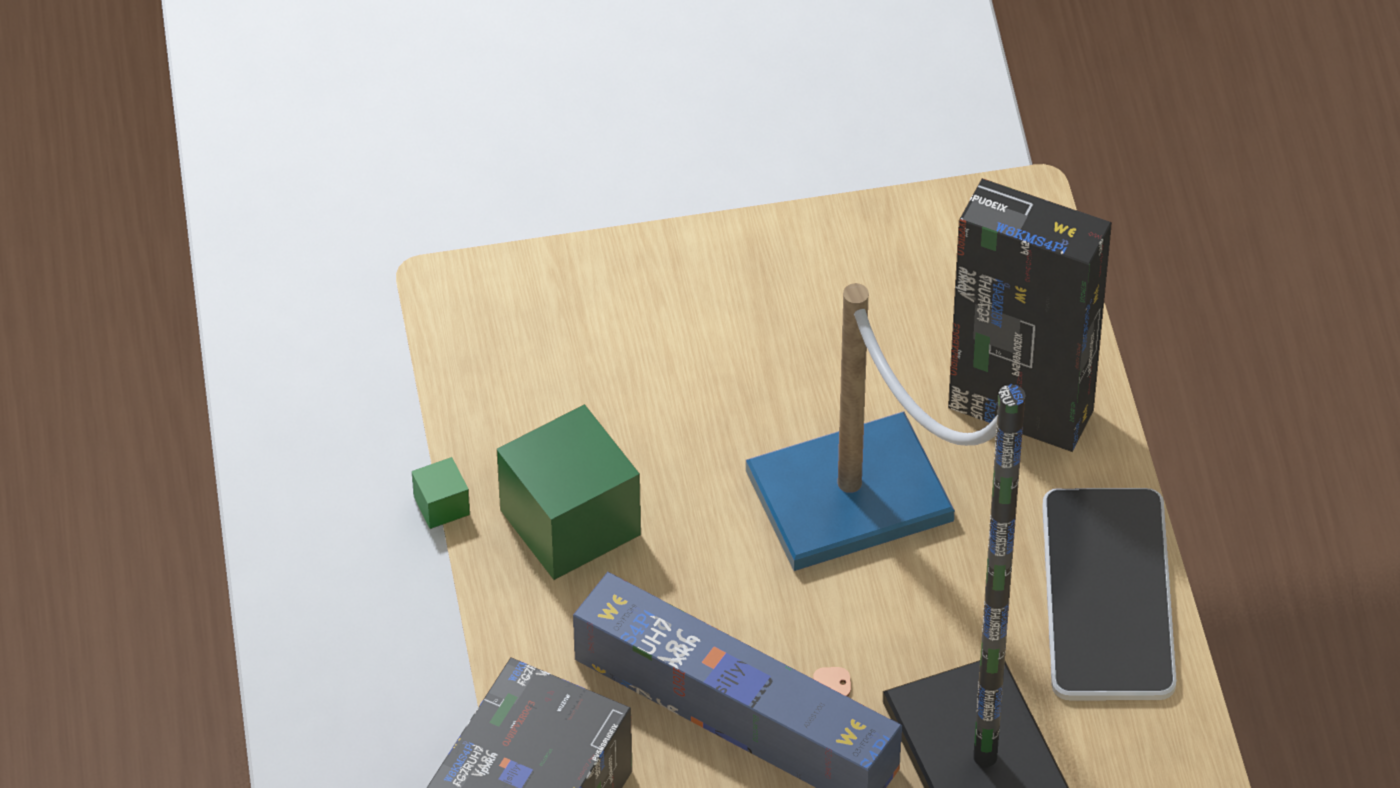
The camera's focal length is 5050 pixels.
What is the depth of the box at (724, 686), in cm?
290.6
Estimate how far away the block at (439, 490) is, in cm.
298.0
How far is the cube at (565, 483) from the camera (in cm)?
298.7
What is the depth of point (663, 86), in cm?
319.9
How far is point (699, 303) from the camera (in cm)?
309.0
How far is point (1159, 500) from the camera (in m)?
2.99
